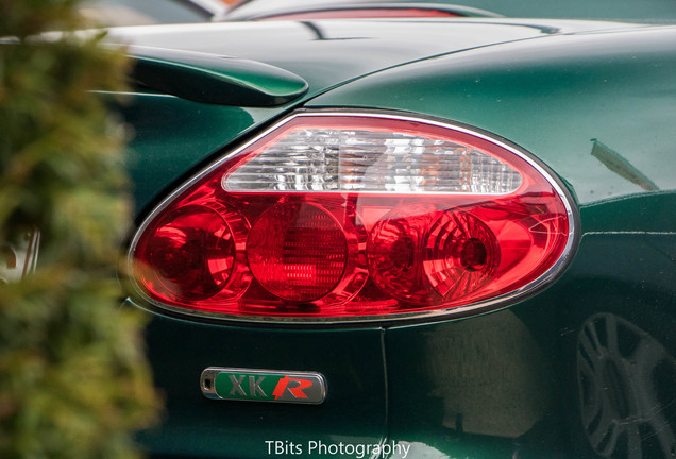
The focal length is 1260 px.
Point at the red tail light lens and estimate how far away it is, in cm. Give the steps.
Location: (356, 223)
Opposite edges: (133, 242), (570, 207)
Size in pixels = sqrt((570 - 133)^2 + (242 - 207)^2) = 438 px
Actual size: about 38.0 cm
Depth = focal length * actual size / size in pixels = 1260 * 38.0 / 438 = 109.3 cm
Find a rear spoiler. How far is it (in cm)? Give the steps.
Location: (215, 78)
Opposite edges: (134, 65), (306, 90)
Size in pixels = sqrt((306 - 134)^2 + (90 - 65)^2) = 174 px
Actual size: about 15.5 cm
Depth = focal length * actual size / size in pixels = 1260 * 15.5 / 174 = 112.2 cm
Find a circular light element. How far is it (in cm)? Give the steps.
Location: (297, 251)
Opposite edges: (258, 219), (337, 283)
Size in pixels = sqrt((337 - 258)^2 + (283 - 219)^2) = 102 px
Actual size: about 8.8 cm
Depth = focal length * actual size / size in pixels = 1260 * 8.8 / 102 = 108.7 cm
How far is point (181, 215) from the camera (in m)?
1.116
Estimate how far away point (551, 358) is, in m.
1.085
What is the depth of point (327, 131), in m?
1.102
